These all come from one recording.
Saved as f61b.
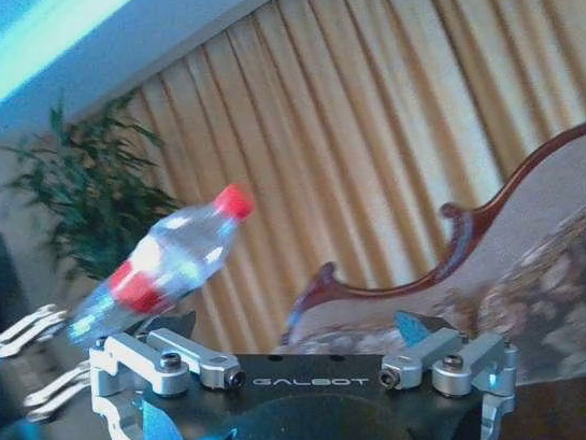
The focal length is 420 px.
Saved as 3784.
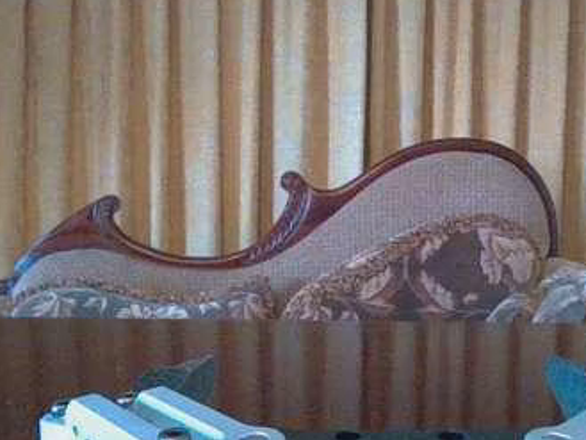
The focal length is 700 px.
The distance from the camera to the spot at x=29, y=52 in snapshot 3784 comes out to 2.68 m.
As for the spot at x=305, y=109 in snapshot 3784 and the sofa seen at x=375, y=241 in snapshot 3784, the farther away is the spot at x=305, y=109 in snapshot 3784.
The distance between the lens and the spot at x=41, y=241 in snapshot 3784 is 2.18 m.
